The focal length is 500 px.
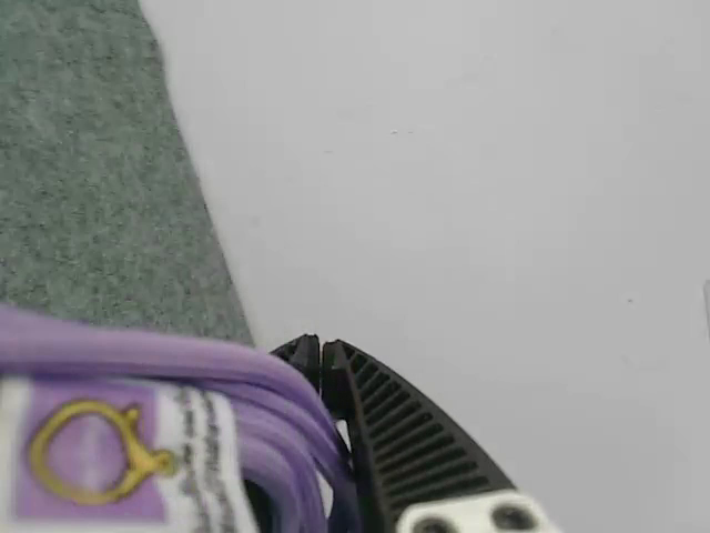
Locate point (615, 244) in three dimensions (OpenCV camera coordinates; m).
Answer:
(0.153, -0.014, 0.308)

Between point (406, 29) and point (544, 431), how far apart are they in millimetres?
292

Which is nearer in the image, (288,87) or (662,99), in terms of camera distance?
(662,99)

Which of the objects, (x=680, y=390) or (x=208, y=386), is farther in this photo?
(x=680, y=390)

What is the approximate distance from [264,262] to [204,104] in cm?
13.7

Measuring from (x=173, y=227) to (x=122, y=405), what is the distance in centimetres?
34.9

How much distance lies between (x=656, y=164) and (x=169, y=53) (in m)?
0.369

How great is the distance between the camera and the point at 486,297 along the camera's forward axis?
13.74 inches

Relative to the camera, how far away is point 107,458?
68 millimetres

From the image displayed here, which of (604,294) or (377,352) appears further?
(377,352)

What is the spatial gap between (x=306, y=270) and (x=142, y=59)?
0.212m

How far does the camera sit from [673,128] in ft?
0.924

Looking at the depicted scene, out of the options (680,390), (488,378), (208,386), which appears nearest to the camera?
(208,386)

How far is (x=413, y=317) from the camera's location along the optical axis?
37.6 centimetres

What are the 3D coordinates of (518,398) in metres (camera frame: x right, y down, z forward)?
(0.109, 0.094, 0.358)

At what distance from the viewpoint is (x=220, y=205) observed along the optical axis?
427 millimetres

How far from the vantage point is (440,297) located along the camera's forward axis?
0.363 m

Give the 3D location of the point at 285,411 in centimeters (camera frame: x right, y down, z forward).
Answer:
(-1.5, 2.6, 9.1)

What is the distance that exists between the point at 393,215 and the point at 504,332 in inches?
4.49

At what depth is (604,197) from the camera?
30.4 centimetres

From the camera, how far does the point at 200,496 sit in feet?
0.226

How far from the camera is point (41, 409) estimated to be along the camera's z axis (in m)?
0.066

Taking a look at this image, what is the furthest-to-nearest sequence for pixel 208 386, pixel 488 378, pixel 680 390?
pixel 488 378 > pixel 680 390 > pixel 208 386
